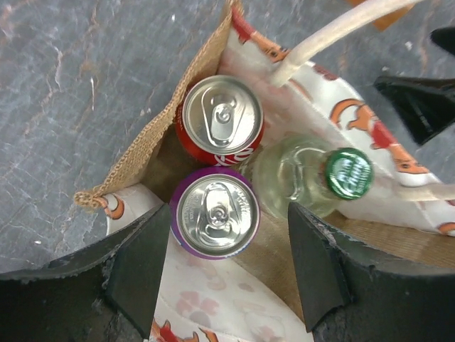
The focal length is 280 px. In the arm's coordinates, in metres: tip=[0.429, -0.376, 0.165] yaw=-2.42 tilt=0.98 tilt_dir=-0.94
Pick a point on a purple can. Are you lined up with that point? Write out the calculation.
Purple can: pixel (215, 212)
Spot straight below the gripper: (221, 204)
Offset right in the picture ≈ -0.004 m
Offset up in the picture ≈ -0.005 m
Picture right, in the arm's axes = (cos(yaw), sin(yaw)) = (cos(-2.42), sin(-2.42)) = (-0.751, -0.661)
Picture up, in the arm's axes = (-sin(yaw), cos(yaw)) = (0.661, -0.751)
Move = offset right × picture right + offset up × picture up = -0.004 × (-0.751, -0.661) + (-0.005) × (0.661, -0.751) = (0.000, 0.006) m
New position = tip + move = (0.429, -0.376) + (0.000, 0.006) = (0.429, -0.370) m
Length of the move = √(0.000² + 0.006²) = 0.006 m
Lined up (within 0.02 m)? 0.006 < 0.02, so yes
